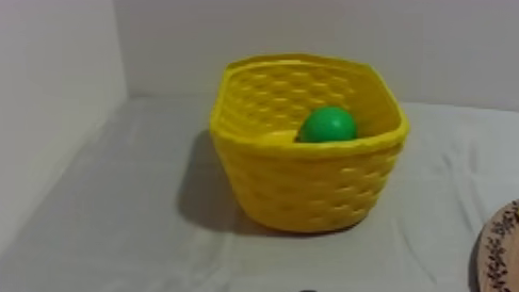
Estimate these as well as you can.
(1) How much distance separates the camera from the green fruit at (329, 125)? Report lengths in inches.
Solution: Approximately 18.8 in
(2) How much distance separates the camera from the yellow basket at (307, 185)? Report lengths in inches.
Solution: Approximately 13.5 in
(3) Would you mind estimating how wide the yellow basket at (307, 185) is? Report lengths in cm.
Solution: Approximately 16.3 cm
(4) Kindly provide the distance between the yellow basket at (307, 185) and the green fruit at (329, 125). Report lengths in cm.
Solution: Approximately 15.8 cm
